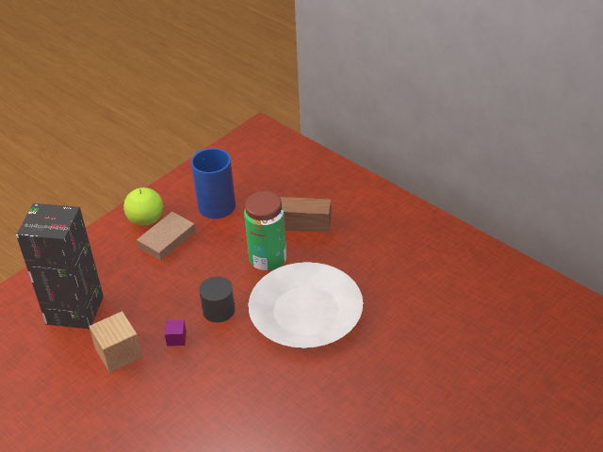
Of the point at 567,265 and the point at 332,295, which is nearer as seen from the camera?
the point at 332,295

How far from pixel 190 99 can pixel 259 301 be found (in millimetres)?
2028

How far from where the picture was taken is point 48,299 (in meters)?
1.48

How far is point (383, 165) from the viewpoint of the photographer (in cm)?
194.0

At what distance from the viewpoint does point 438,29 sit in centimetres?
163.8

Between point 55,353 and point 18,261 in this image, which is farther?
point 18,261

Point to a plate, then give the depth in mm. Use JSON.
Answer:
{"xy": [305, 304], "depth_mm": 1529}

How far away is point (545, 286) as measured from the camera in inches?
60.81

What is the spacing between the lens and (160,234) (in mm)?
1635

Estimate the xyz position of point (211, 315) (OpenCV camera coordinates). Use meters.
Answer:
(-0.142, 0.142, 1.505)

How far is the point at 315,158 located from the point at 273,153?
81mm

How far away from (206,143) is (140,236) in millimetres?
1645

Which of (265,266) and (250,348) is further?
(265,266)

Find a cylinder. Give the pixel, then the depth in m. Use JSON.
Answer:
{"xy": [217, 298], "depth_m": 1.481}

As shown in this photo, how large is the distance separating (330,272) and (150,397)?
0.36m

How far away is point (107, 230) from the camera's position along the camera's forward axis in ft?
5.51

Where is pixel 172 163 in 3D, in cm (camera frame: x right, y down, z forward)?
(-42.8, -20.8, 317.9)

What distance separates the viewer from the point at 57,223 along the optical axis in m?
1.40

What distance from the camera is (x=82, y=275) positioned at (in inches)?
57.46
